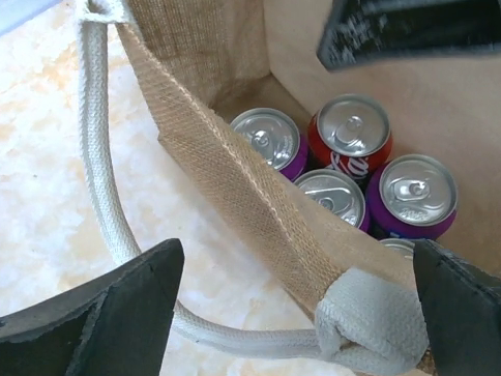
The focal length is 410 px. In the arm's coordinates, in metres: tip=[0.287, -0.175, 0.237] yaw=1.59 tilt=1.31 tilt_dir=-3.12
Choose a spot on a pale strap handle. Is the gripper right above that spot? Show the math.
Pale strap handle: pixel (370, 330)
Going straight down, the gripper lands at: (298, 251)
Error right in the picture ≈ 0.025 m
Error up in the picture ≈ -0.027 m
Picture right, in the arm's axes = (cos(yaw), sin(yaw)) = (cos(1.59), sin(1.59)) = (-0.019, 1.000)
Picture up, in the arm's axes = (-sin(yaw), cos(yaw)) = (-1.000, -0.019)
Move = error right × picture right + error up × picture up = 0.025 × (-0.019, 1.000) + (-0.027) × (-1.000, -0.019) = (0.027, 0.026) m
Target = tip + move = (0.287, -0.175) + (0.027, 0.026) = (0.314, -0.149) m
Length of the move = √(0.027² + 0.026²) = 0.037 m
Lined up (within 0.02 m)? 0.037 ≥ 0.02, so no
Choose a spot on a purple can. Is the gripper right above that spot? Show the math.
Purple can: pixel (271, 132)
Going straight down, the gripper lands at: (298, 251)
Error right in the picture ≈ -0.024 m
Error up in the picture ≈ 0.122 m
Picture right, in the arm's axes = (cos(yaw), sin(yaw)) = (cos(1.59), sin(1.59)) = (-0.019, 1.000)
Picture up, in the arm's axes = (-sin(yaw), cos(yaw)) = (-1.000, -0.019)
Move = error right × picture right + error up × picture up = -0.024 × (-0.019, 1.000) + 0.122 × (-1.000, -0.019) = (-0.122, -0.026) m
Target = tip + move = (0.287, -0.175) + (-0.122, -0.026) = (0.165, -0.201) m
Length of the move = √((-0.122)² + (-0.026)²) = 0.125 m
Lined up (within 0.02 m)? 0.125 ≥ 0.02, so no
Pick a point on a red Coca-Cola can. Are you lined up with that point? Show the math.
Red Coca-Cola can: pixel (349, 136)
Going straight down, the gripper lands at: (298, 251)
Error right in the picture ≈ 0.032 m
Error up in the picture ≈ 0.118 m
Picture right, in the arm's axes = (cos(yaw), sin(yaw)) = (cos(1.59), sin(1.59)) = (-0.019, 1.000)
Picture up, in the arm's axes = (-sin(yaw), cos(yaw)) = (-1.000, -0.019)
Move = error right × picture right + error up × picture up = 0.032 × (-0.019, 1.000) + 0.118 × (-1.000, -0.019) = (-0.119, 0.030) m
Target = tip + move = (0.287, -0.175) + (-0.119, 0.030) = (0.168, -0.145) m
Length of the move = √((-0.119)² + 0.030²) = 0.123 m
Lined up (within 0.02 m)? 0.123 ≥ 0.02, so no
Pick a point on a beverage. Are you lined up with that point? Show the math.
Beverage: pixel (328, 188)
Going straight down, the gripper lands at: (298, 251)
Error right in the picture ≈ 0.017 m
Error up in the picture ≈ 0.079 m
Picture right, in the arm's axes = (cos(yaw), sin(yaw)) = (cos(1.59), sin(1.59)) = (-0.019, 1.000)
Picture up, in the arm's axes = (-sin(yaw), cos(yaw)) = (-1.000, -0.019)
Move = error right × picture right + error up × picture up = 0.017 × (-0.019, 1.000) + 0.079 × (-1.000, -0.019) = (-0.079, 0.015) m
Target = tip + move = (0.287, -0.175) + (-0.079, 0.015) = (0.208, -0.160) m
Length of the move = √((-0.079)² + 0.015²) = 0.080 m
Lined up (within 0.02 m)? 0.080 ≥ 0.02, so no
